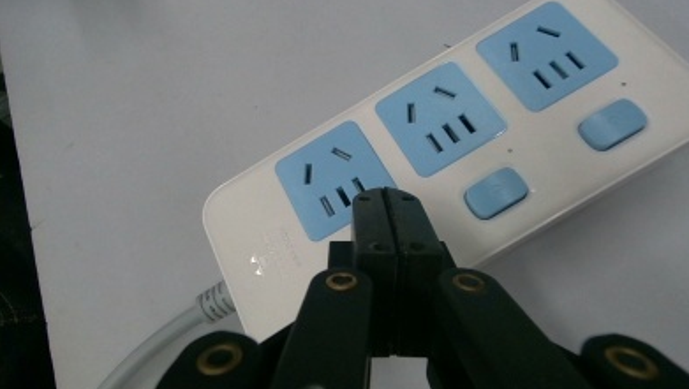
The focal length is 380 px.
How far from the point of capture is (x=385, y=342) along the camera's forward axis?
78mm

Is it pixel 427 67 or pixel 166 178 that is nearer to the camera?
pixel 427 67

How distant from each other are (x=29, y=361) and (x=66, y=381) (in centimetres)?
14.5

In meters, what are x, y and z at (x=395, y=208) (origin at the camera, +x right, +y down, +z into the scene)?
(0.012, 0.003, 0.090)

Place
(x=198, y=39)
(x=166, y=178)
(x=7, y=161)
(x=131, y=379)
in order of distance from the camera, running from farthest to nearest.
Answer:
(x=7, y=161) → (x=198, y=39) → (x=166, y=178) → (x=131, y=379)

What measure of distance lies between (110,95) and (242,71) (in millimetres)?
80

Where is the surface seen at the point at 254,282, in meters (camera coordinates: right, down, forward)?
(-0.030, 0.030, 0.129)

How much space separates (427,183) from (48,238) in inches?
7.42

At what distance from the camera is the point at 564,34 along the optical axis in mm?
131

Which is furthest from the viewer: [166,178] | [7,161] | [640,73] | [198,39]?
[7,161]

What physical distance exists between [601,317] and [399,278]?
0.097 meters

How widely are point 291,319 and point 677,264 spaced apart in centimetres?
13.0

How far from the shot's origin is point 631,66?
123 millimetres

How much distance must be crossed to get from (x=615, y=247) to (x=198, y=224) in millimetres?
167

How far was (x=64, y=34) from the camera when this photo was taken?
23.6 cm

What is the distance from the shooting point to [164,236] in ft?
0.575

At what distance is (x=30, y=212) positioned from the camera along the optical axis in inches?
7.78

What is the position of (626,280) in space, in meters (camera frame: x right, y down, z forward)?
(0.096, 0.030, 0.131)

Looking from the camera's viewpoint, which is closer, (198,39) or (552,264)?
(552,264)

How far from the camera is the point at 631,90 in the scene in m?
0.121

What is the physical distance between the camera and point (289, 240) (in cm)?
13.0

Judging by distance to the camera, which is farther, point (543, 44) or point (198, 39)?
point (198, 39)

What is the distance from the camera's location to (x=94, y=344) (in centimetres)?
16.7
